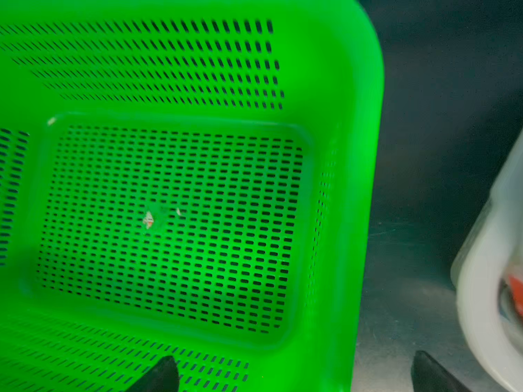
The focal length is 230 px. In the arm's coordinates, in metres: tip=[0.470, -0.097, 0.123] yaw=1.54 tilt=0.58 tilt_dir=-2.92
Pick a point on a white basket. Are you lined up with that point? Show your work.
White basket: at (487, 288)
Going straight down, the gripper lands at: (307, 310)
Gap right in the picture: about 0.079 m
Gap up in the picture: about 0.024 m
Picture right, in the arm's axes = (cos(yaw), sin(yaw)) = (cos(1.54), sin(1.54)) = (0.031, 1.000)
Picture up, in the arm's axes = (-sin(yaw), cos(yaw)) = (-1.000, 0.031)
Move = gap right * picture right + gap up * picture up = 0.079 * (0.031, 1.000) + 0.024 * (-1.000, 0.031) = (-0.022, 0.080) m
New position = tip + move = (0.470, -0.097) + (-0.022, 0.080) = (0.448, -0.017) m
Length of the move = sqrt((-0.022)^2 + 0.080^2) = 0.083 m
Lined up (within 0.02 m)? 0.083 >= 0.02, so no
